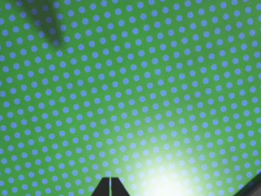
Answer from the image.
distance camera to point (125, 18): 196 mm
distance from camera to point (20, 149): 201 mm
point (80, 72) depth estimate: 198 mm
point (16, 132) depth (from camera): 199 mm
